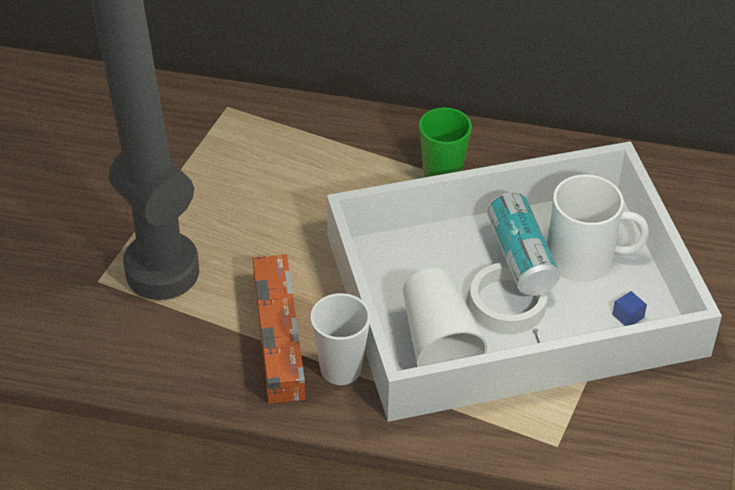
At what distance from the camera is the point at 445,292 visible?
1.922 metres

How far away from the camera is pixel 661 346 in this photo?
1920mm

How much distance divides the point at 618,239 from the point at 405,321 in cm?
30.6

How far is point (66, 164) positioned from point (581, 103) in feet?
2.648

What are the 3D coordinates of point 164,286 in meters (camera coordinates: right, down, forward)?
(-0.247, 0.051, 1.990)

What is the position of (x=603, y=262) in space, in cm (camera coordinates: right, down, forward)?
(29.1, 2.1, 201.9)

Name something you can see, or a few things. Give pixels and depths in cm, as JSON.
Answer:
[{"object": "box", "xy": [278, 329], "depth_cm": 193.1}, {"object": "cup", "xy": [340, 336], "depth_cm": 193.6}]

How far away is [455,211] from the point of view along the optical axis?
209.6cm

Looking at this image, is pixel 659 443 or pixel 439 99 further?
pixel 439 99

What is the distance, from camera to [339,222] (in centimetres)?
200.1

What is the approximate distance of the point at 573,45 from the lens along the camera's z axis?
2428 millimetres

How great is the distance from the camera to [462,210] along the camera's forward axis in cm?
209.7

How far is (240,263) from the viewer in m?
2.054

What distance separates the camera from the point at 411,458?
185.8cm

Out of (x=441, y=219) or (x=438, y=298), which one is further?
(x=441, y=219)

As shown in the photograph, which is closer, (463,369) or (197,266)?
(463,369)

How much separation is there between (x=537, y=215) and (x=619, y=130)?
0.475 meters

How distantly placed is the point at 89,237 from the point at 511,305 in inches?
21.28
